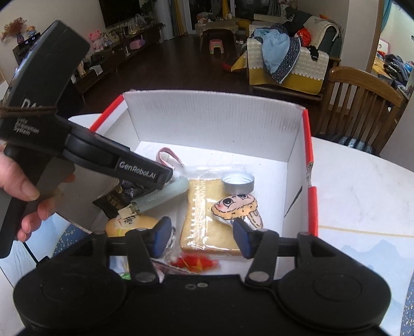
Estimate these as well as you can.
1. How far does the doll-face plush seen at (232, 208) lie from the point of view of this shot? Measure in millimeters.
200
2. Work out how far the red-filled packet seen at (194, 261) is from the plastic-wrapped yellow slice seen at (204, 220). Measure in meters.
0.052
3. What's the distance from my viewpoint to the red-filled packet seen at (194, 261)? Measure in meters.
0.212
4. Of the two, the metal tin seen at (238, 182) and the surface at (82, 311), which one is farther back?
metal tin seen at (238, 182)
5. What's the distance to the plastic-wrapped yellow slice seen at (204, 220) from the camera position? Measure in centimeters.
22.6
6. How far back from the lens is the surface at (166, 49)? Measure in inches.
118.1
